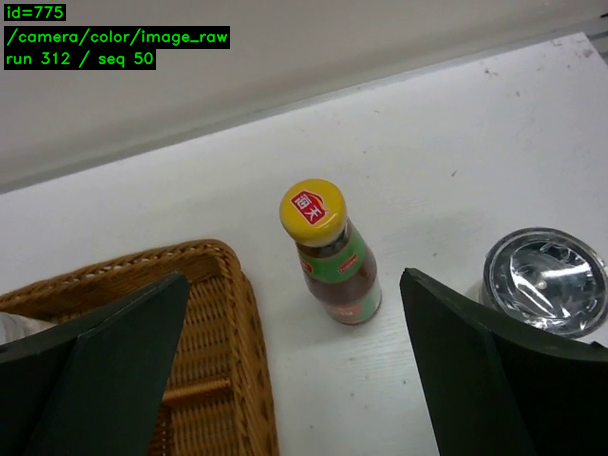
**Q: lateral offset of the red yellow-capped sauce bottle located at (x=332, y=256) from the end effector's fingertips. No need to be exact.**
It's 20 mm to the right.

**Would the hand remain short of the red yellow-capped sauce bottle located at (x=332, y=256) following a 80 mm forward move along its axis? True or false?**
False

